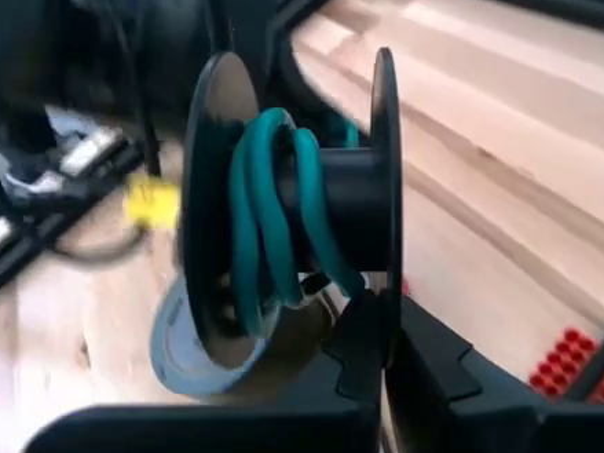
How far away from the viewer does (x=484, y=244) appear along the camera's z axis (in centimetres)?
30.3

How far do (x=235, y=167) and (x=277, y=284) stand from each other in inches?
1.10

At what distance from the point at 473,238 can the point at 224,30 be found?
0.722ft

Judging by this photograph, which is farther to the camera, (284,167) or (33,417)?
(33,417)

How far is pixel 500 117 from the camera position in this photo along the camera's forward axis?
354mm

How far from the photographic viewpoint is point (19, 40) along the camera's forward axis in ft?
0.498

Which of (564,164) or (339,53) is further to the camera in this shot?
(339,53)

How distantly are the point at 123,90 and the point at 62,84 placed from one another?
0.024m

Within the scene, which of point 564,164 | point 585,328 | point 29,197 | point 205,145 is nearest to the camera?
point 205,145

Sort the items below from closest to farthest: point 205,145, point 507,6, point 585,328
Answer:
point 205,145 → point 585,328 → point 507,6

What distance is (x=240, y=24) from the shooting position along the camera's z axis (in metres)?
0.179

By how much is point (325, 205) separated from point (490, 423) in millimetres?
59

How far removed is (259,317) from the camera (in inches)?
4.04

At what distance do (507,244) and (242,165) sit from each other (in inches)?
9.76

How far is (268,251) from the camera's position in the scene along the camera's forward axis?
0.322 feet

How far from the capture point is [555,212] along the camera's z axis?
288 millimetres

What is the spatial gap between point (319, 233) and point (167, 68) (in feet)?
0.442

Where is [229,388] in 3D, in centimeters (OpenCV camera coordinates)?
(-4.2, 9.5, 26.3)

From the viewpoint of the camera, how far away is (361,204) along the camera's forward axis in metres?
0.097

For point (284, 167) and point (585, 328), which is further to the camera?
point (585, 328)

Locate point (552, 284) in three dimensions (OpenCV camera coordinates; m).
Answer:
(0.157, 0.036, 0.265)

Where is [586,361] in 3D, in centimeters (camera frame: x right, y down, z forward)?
(14.9, 7.1, 21.9)

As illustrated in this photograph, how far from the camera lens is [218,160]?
0.100 metres
